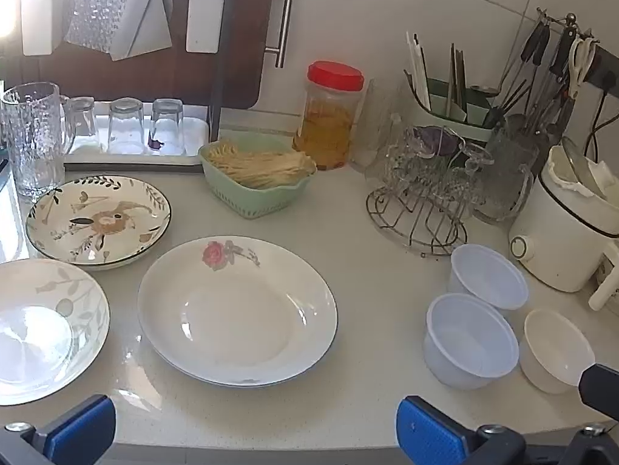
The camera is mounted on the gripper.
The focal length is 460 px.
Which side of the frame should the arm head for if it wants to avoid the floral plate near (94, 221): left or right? Right
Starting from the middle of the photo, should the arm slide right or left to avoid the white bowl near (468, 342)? Left
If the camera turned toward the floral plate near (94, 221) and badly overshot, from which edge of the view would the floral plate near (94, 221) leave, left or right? Right
